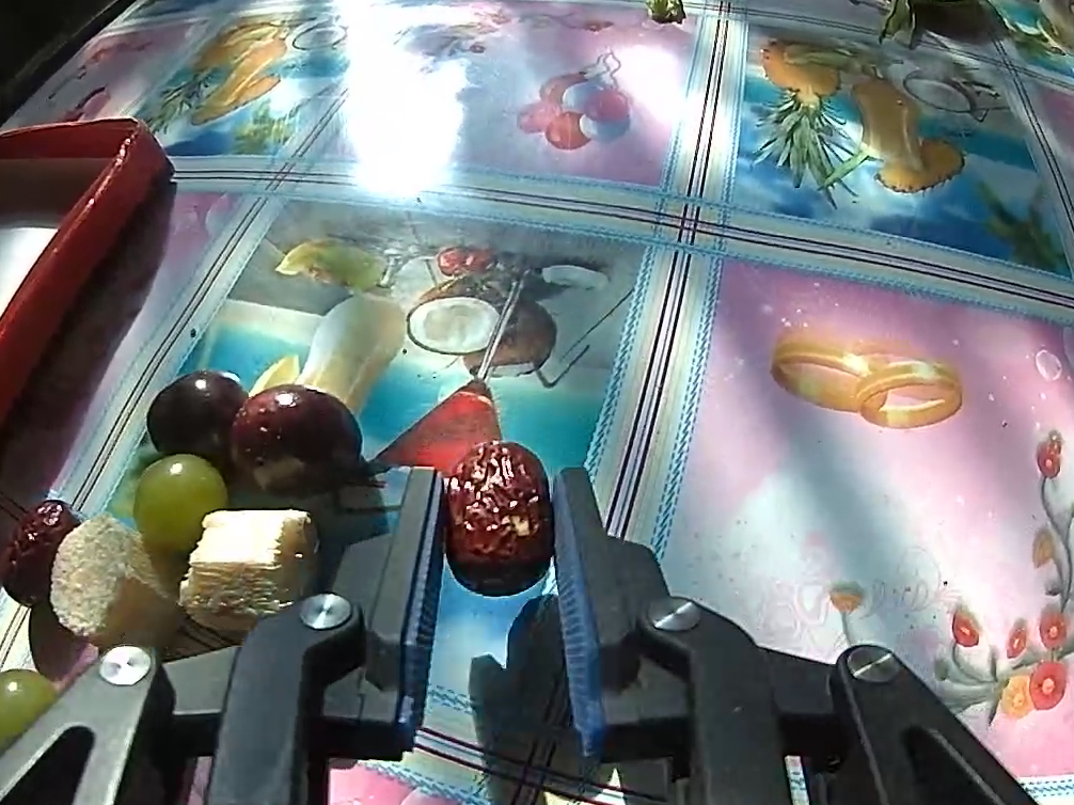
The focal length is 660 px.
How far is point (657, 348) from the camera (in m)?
0.158
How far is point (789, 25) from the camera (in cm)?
24.3
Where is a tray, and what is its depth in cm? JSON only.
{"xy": [11, 217], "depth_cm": 25.2}
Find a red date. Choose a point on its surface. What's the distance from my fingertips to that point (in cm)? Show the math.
Where the fingertips would meet: pixel (499, 507), depth ~ 12.9 cm
Red date: pixel (498, 491), depth ~ 11.1 cm
Forward = object depth - fingertip depth = 11.1 - 12.9 = -1.8 cm
Right of the fingertips ~ 0.0 cm
Down from the fingertips ~ -0.8 cm
Total distance = sqrt(forward**2 + right**2 + down**2) = sqrt((-1.8)**2 + 0.0**2 + (-0.8)**2) = 2.0 cm
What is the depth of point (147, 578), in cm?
12.5
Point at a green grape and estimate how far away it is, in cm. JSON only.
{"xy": [177, 491], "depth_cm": 13.1}
